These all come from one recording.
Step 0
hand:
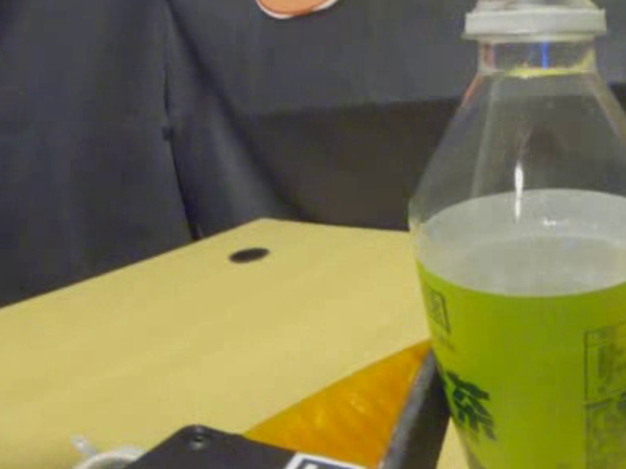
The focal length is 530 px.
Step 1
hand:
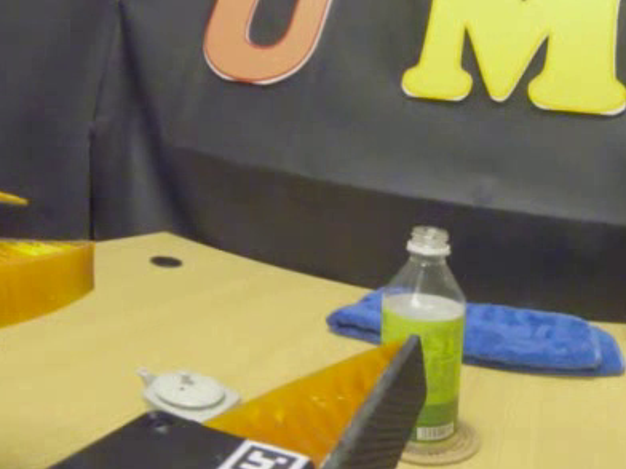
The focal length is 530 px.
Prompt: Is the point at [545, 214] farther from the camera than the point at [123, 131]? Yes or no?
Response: no

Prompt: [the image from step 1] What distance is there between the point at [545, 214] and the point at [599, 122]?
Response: 17.5 cm

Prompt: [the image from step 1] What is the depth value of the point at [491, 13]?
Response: 69.7 cm

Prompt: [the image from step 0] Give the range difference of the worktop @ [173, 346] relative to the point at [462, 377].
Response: 37.1 cm

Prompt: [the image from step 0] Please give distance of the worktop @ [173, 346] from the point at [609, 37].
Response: 55.7 cm

